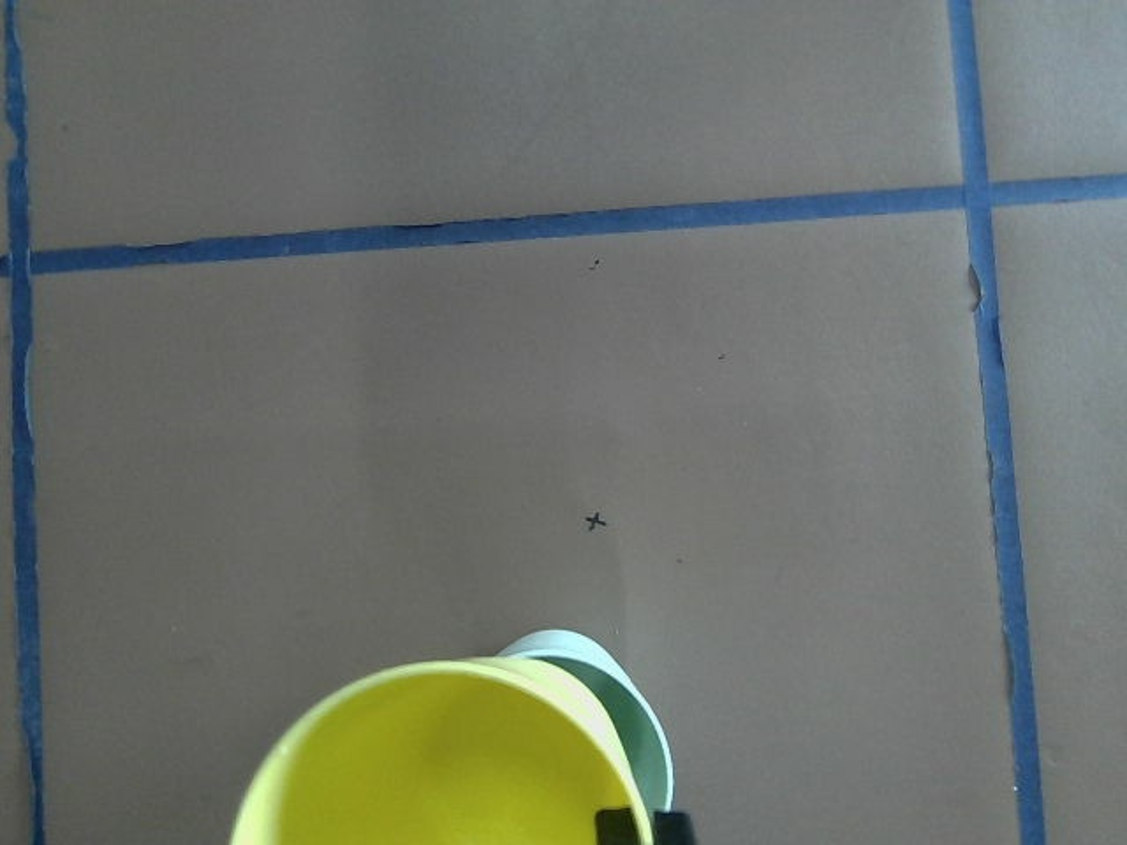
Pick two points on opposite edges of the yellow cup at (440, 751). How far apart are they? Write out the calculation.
Physical span: about 7.2 cm
Opposite edges: (272, 751), (622, 751)
Apparent span = 622 - 272 = 350 px
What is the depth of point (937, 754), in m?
0.324
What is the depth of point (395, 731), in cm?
18.8
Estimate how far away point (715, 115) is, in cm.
33.9
